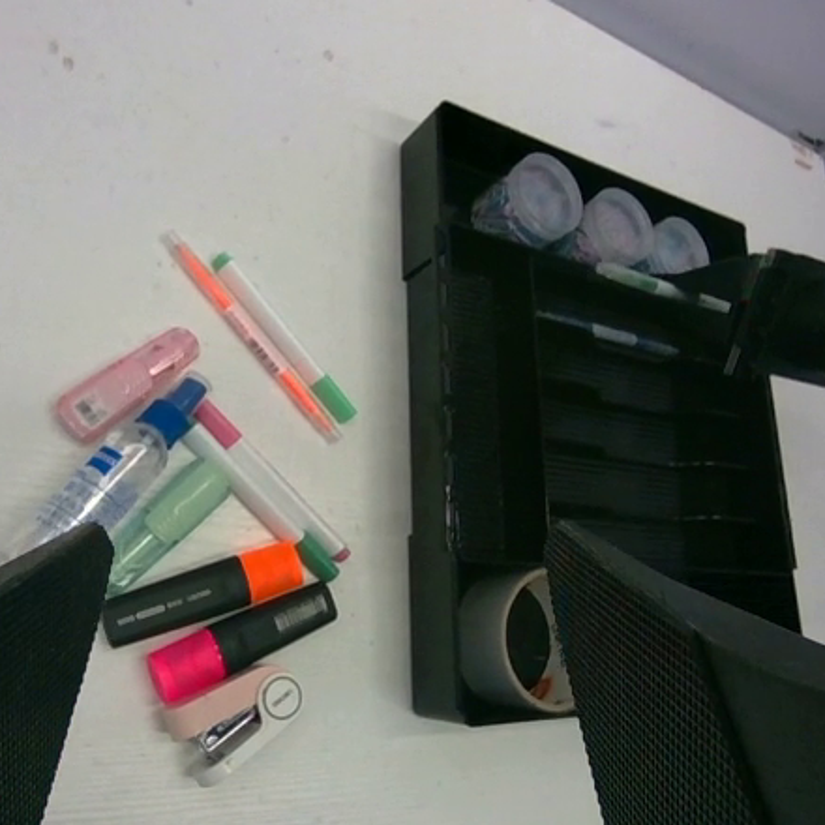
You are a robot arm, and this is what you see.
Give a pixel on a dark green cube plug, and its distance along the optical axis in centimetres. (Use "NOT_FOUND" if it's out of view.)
NOT_FOUND
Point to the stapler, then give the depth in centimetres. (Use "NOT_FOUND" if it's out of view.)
<239, 715>, 35.9 cm
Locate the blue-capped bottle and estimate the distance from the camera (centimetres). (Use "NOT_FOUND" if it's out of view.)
<113, 479>, 34.6 cm
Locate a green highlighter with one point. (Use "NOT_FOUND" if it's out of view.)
<169, 522>
